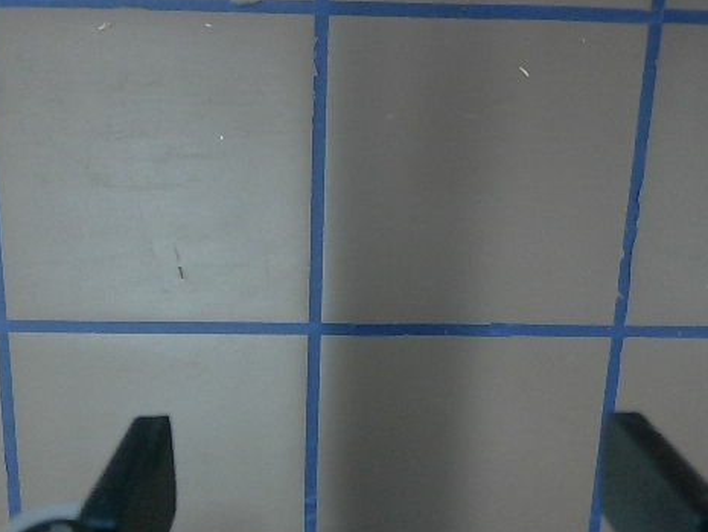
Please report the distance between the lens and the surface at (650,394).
~57.2cm
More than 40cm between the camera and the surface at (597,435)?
yes
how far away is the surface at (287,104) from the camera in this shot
~51.2cm
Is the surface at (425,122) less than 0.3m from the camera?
no
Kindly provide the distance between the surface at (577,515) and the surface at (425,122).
~34.3cm
